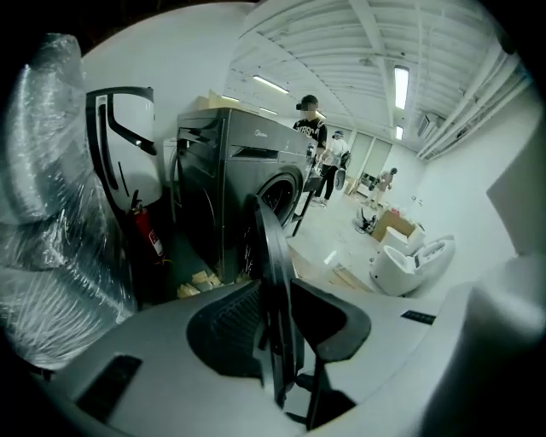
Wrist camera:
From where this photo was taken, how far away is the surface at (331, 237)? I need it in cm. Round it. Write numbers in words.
one hundred eighty-nine centimetres
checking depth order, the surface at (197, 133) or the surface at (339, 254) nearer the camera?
the surface at (197, 133)
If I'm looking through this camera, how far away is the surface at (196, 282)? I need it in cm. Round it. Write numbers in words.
sixty-four centimetres
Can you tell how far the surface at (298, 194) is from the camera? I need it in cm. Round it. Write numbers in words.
seventy-seven centimetres
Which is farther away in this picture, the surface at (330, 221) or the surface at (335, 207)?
the surface at (335, 207)
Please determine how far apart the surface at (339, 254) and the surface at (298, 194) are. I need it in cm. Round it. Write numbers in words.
one hundred twenty-eight centimetres
